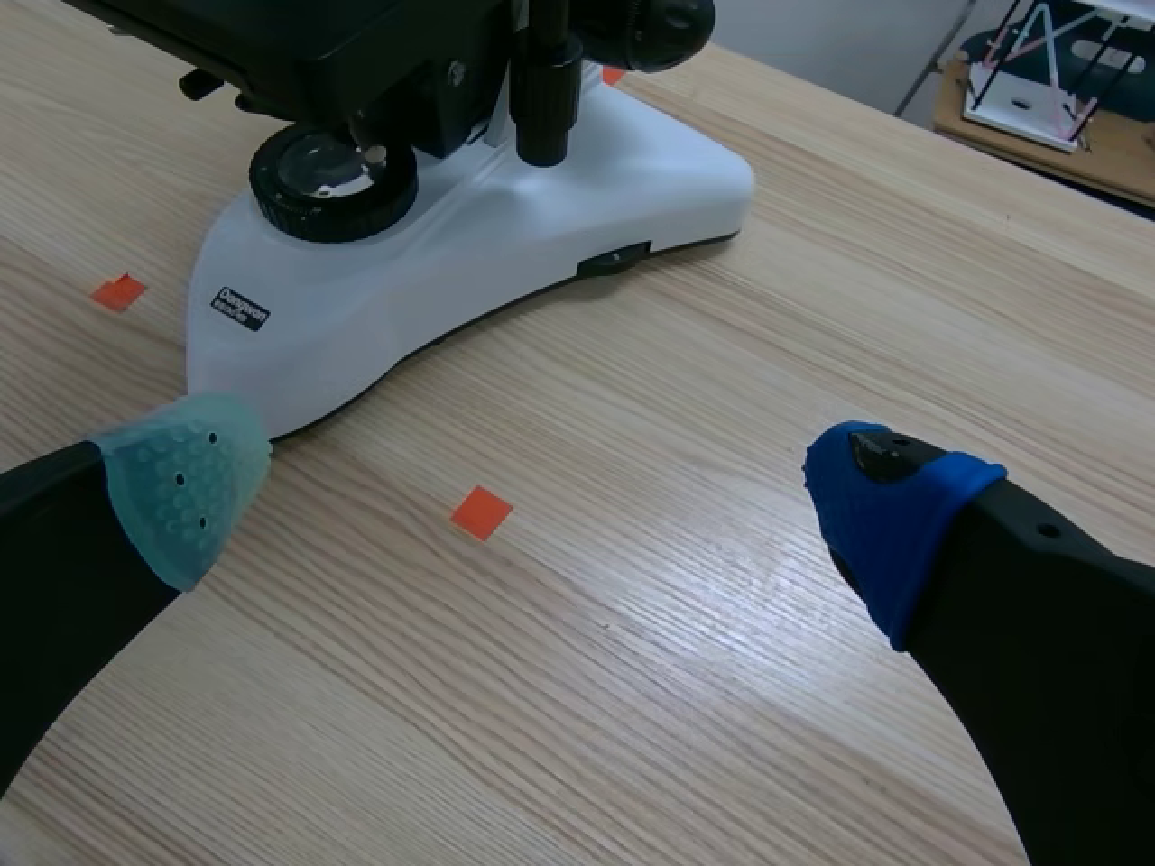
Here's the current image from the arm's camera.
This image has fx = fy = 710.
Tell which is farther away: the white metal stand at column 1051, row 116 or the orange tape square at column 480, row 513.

The white metal stand.

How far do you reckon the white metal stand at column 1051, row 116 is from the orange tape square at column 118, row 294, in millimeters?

1351 millimetres.

